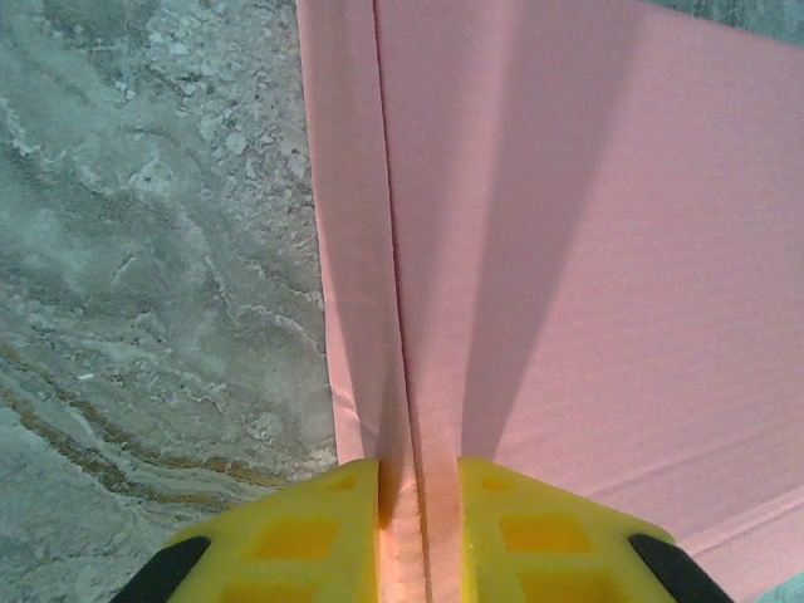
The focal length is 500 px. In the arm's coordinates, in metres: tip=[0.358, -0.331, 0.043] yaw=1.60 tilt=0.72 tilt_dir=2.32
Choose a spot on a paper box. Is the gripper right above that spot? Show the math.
Paper box: at (565, 251)
Going straight down, the gripper lands at: (363, 458)
Gap right in the image ≈ 0.058 m
Gap up in the image ≈ 0.048 m
Image right, in the arm's axes = (cos(yaw), sin(yaw)) = (cos(1.60), sin(1.60)) = (-0.029, 1.000)
Image up, in the arm's axes = (-sin(yaw), cos(yaw)) = (-1.000, -0.029)
Move = gap right * image right + gap up * image up = 0.058 * (-0.029, 1.000) + 0.048 * (-1.000, -0.029) = (-0.050, 0.057) m
New position = tip + move = (0.358, -0.331) + (-0.050, 0.057) = (0.308, -0.274) m
Length of the move = sqrt((-0.050)^2 + 0.057^2) = 0.076 m
Lined up (within 0.02 m)? 0.076 >= 0.02, so no
